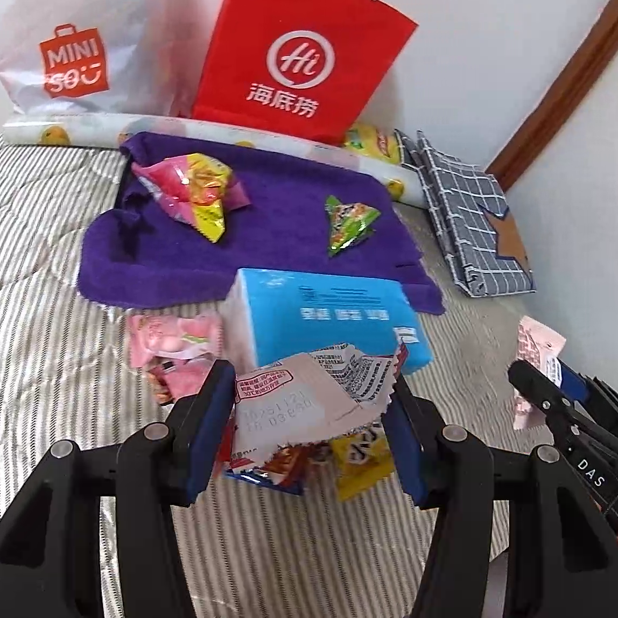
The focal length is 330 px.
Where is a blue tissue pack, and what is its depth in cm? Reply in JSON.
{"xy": [330, 310], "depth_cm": 24.6}
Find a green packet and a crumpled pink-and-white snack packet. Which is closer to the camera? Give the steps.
Green packet: pixel (346, 219), depth ~ 36.2 cm
Crumpled pink-and-white snack packet: pixel (293, 402), depth ~ 9.9 cm
Compare the depths: 9.9 < 36.2
Closer to the camera: crumpled pink-and-white snack packet
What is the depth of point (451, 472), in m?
0.061
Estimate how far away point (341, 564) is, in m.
0.180
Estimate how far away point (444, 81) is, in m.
0.507
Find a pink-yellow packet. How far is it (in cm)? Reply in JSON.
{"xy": [190, 187], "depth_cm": 27.8}
